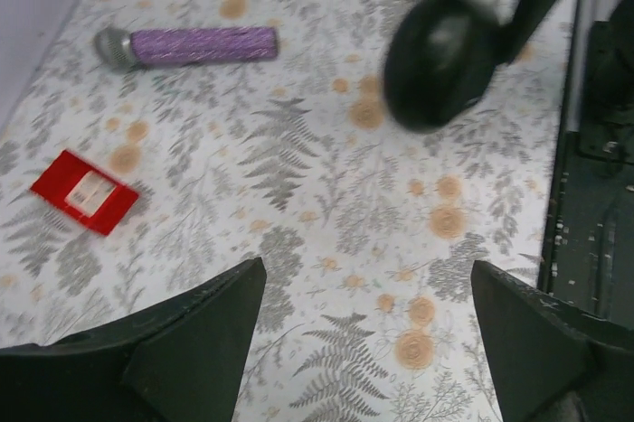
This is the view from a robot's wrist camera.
Would a 3 centimetres slot accommodate the red box widthwise?
no

How long is the red box please?
10.7 centimetres

